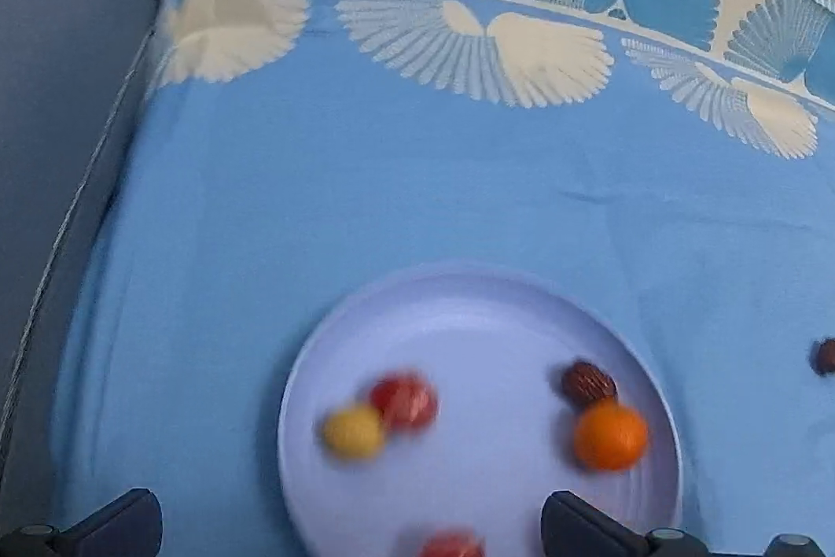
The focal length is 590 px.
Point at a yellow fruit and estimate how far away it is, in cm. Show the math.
Position in the image: (351, 431)
Edges: (324, 447), (382, 422)
Span in the image = √((382 - 324)² + (447 - 422)²) = 63 px
True span ≈ 2.9 cm
Distance = focal length · true span / span in the image = 590 · 2.9 / 63 = 27.2 cm
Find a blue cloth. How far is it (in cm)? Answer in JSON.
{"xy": [452, 207], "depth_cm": 37.7}
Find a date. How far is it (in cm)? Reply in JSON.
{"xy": [829, 356], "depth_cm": 32.2}
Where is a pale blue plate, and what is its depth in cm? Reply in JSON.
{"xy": [483, 341], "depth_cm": 30.8}
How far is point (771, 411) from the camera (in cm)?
30.7
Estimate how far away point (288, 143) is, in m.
0.398
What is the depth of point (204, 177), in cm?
37.0
